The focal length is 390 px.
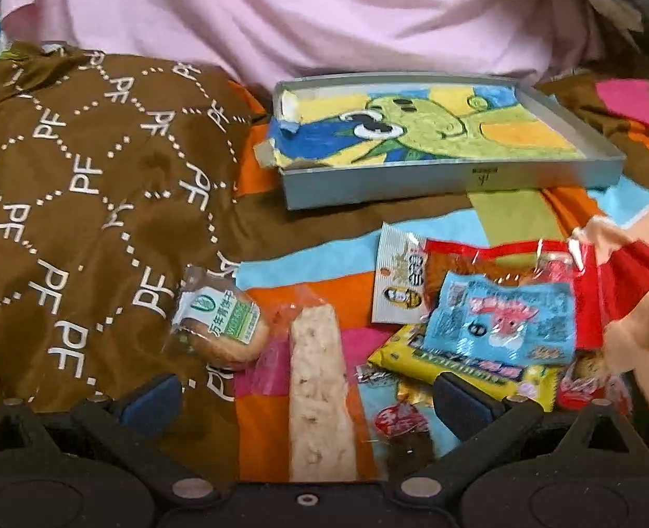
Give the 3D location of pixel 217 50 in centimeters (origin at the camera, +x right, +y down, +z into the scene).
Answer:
(-13.3, -27.5, 43.4)

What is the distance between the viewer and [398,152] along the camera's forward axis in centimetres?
36.7

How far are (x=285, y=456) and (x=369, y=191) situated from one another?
0.204 metres

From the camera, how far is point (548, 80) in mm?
482

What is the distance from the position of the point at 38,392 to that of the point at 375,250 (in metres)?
0.243

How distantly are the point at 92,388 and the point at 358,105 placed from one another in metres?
0.424

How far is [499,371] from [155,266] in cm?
21.7

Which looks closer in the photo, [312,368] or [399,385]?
[312,368]

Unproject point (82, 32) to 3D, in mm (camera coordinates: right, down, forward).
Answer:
(-313, -311, 373)

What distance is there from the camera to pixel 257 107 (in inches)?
17.74

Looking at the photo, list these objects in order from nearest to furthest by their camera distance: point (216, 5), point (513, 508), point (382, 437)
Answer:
point (513, 508) → point (382, 437) → point (216, 5)

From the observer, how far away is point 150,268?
235mm

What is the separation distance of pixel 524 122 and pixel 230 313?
428 millimetres

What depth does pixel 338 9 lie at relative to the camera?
43.6cm

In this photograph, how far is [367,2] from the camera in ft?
1.453

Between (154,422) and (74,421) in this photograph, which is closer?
(74,421)

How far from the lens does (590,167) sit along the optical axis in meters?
0.300

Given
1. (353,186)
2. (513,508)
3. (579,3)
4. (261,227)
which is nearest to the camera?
(513,508)

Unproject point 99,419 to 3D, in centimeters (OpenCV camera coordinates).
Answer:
(-5.3, 3.6, 7.6)

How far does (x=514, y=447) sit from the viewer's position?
2.85 inches

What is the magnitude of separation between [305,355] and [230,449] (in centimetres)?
6.3

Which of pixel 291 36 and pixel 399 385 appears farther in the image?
pixel 291 36

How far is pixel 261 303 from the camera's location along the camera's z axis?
25.2 centimetres
